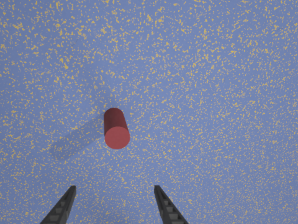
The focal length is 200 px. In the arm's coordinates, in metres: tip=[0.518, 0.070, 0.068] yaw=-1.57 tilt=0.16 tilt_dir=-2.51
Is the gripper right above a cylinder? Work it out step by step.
Cylinder: pixel (115, 129)
Going straight down, the gripper lands at: (109, 134)
Gap right in the image ~ 0.008 m
Gap up in the image ~ 0.007 m
Image right, in the arm's axes = (cos(yaw), sin(yaw)) = (cos(-1.57), sin(-1.57)) = (0.001, -1.000)
Image up, in the arm's axes = (-sin(yaw), cos(yaw)) = (1.000, 0.001)
Move = gap right * image right + gap up * image up = 0.008 * (0.001, -1.000) + 0.007 * (1.000, 0.001) = (0.007, -0.008) m
Target = tip + move = (0.518, 0.070) + (0.007, -0.008) = (0.525, 0.062) m
Length of the move = sqrt(0.007**2 + (-0.008)**2) = 0.011 m
Lined up (within 0.02 m)? 0.011 < 0.02, so yes
